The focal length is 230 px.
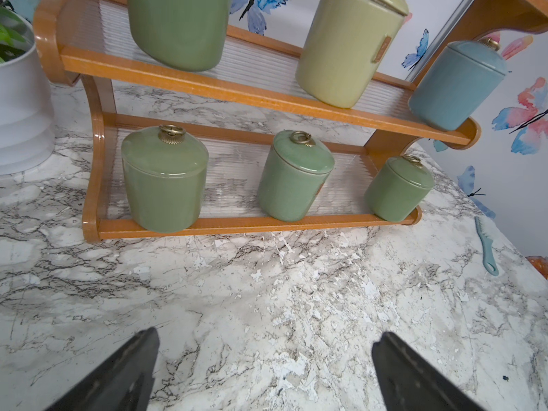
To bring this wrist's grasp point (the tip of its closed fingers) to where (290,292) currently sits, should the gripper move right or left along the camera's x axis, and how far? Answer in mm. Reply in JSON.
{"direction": "right", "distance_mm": 24}

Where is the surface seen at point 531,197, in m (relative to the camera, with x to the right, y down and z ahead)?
(0.605, -0.017, 0.573)

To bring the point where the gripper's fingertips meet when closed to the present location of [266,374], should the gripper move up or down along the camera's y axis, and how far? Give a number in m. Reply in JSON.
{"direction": "down", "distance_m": 0.102}

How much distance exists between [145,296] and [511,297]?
1.957ft

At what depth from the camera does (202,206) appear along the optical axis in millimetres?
301

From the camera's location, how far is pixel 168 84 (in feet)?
0.556

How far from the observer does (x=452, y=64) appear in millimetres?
285

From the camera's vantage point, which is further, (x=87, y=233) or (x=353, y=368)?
(x=353, y=368)

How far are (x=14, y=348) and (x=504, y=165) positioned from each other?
0.918 m

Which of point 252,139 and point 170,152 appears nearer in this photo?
point 170,152

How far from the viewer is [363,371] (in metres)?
0.257

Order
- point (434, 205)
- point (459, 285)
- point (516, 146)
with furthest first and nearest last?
1. point (516, 146)
2. point (434, 205)
3. point (459, 285)

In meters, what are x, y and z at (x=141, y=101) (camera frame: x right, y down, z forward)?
(-0.224, -0.164, 0.379)

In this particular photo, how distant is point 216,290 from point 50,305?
14.5 cm

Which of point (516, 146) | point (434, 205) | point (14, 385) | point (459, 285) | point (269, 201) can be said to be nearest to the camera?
point (14, 385)

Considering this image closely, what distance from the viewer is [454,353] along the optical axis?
316 mm

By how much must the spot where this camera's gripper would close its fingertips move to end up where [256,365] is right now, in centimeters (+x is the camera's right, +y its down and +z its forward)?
(-1.4, 9.5, 12.9)

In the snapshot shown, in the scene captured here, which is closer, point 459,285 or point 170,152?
point 170,152

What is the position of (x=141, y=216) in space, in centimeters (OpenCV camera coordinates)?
(-12.9, 1.0, 21.8)

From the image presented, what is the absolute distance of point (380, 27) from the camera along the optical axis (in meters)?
0.202

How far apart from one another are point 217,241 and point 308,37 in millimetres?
230

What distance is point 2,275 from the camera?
0.190 m

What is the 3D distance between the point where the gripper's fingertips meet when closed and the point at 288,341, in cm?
17.5

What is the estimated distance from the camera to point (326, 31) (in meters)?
0.212

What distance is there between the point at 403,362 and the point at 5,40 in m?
0.339

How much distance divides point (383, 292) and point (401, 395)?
280mm

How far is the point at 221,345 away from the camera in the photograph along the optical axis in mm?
221
